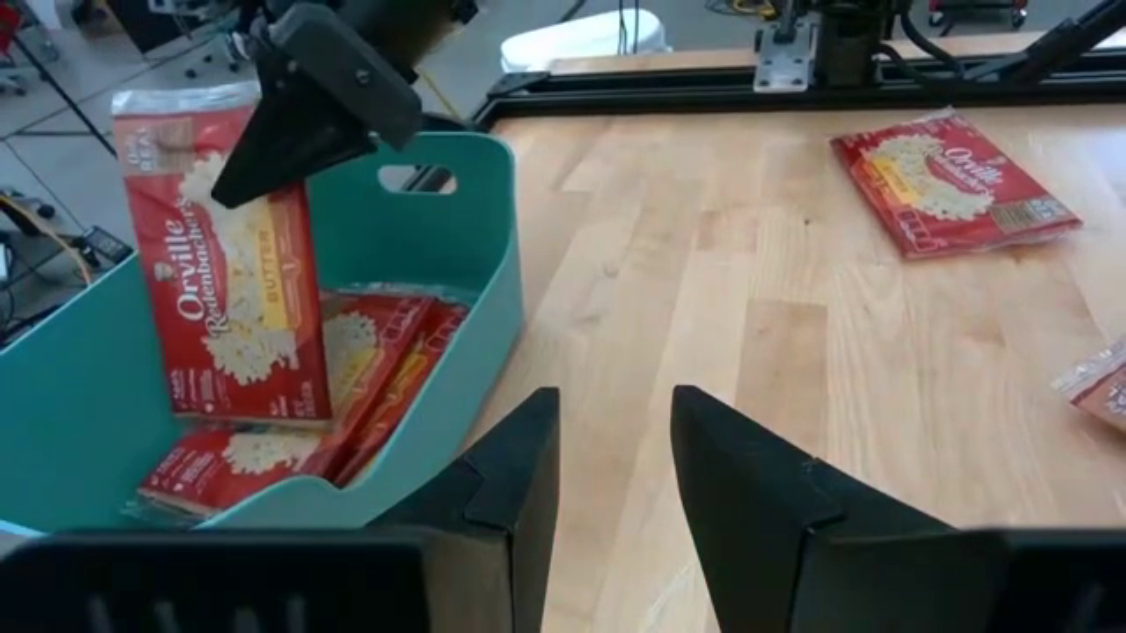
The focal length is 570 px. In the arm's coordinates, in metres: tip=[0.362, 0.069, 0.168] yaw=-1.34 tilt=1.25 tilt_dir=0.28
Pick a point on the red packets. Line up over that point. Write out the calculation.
Red packets: pixel (324, 396)
Spot straight below the gripper: below the picture
Offset right in the picture ≈ -0.161 m
Offset up in the picture ≈ 0.137 m
Picture right, in the arm's axes = (cos(yaw), sin(yaw)) = (cos(-1.34), sin(-1.34)) = (0.229, -0.973)
Picture up, in the arm's axes = (-sin(yaw), cos(yaw)) = (0.973, 0.229)
Move = offset right × picture right + offset up × picture up = -0.161 × (0.229, -0.973) + 0.137 × (0.973, 0.229) = (0.096, 0.188) m
Goal = tip + move = (0.362, 0.069) + (0.096, 0.188) = (0.458, 0.257) m
Length of the move = √(0.096² + 0.188²) = 0.211 m
Lined up before moving (within 0.02 m)? 0.211 ≥ 0.02, so no
